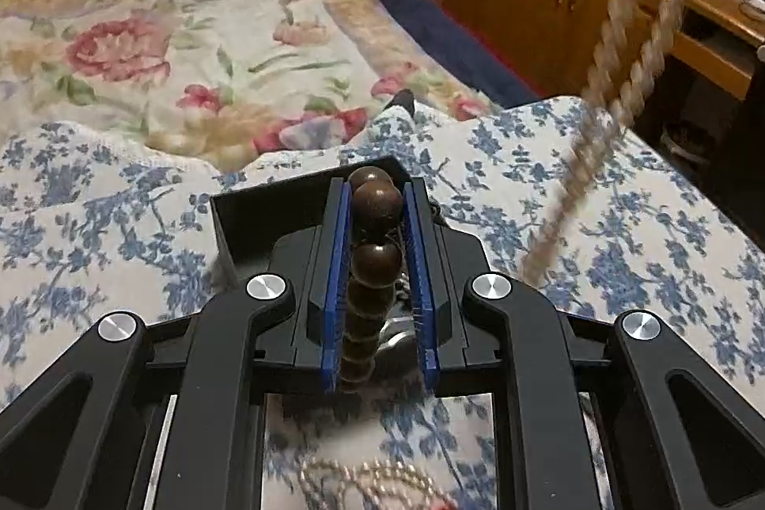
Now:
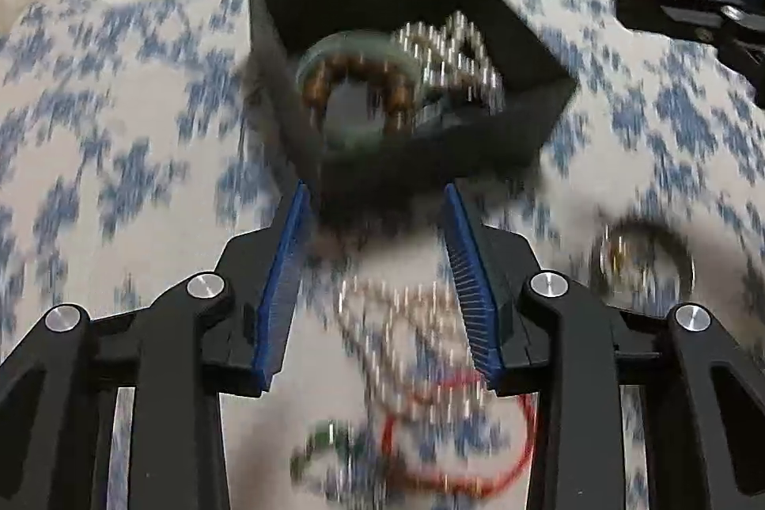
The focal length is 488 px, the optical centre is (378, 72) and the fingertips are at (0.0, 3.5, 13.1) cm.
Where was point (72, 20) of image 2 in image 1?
[57, 204]
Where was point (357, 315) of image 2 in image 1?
[316, 483]
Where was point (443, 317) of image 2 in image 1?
[384, 483]
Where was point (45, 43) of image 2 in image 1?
[36, 232]
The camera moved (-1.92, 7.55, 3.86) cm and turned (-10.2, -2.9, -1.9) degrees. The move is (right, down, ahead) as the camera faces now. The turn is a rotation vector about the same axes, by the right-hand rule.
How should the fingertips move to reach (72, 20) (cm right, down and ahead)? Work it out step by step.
Same point in image 1: (57, 204)
Lens distortion: too large to triangulate
Depth by eye ≈ 28.3 cm
Right of the camera ≈ -20.8 cm
Down from the camera ≈ -3.5 cm
Offset = (right, down, depth) - fingertips = (-20.8, -3.5, 28.3) - (0.0, 3.5, 13.1) = (-20.8, -7.0, 15.2) cm
Between the fingers? no
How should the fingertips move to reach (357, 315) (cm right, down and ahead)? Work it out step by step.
Same point in image 1: (316, 483)
Lens distortion: too large to triangulate
Depth by eye ≈ 18.0 cm
Right of the camera ≈ -0.8 cm
Down from the camera ≈ 9.9 cm
Offset = (right, down, depth) - fingertips = (-0.8, 9.9, 18.0) - (0.0, 3.5, 13.1) = (-0.8, 6.4, 4.9) cm
Between the fingers? no
